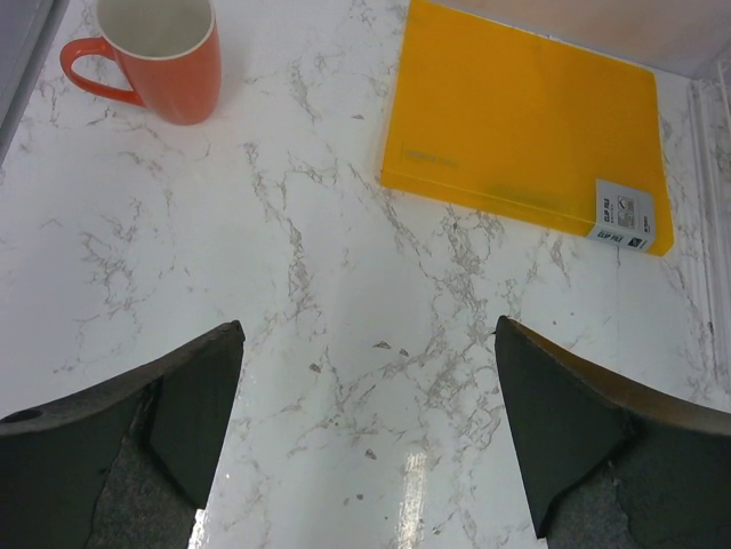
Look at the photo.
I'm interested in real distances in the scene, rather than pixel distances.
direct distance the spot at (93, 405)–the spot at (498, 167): 42.9 centimeters.
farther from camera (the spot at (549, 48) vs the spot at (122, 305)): The spot at (549, 48).
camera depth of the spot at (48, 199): 37.4 centimeters.
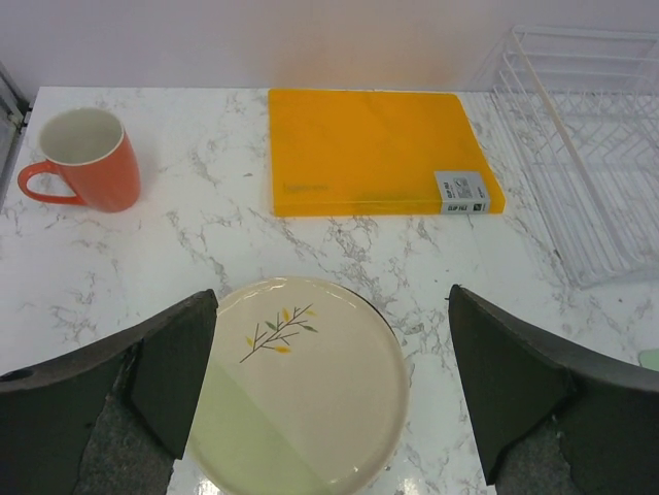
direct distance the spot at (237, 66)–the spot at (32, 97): 29.9 centimeters.
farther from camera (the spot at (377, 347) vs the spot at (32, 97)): The spot at (32, 97).
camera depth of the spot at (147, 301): 44.3 centimeters.
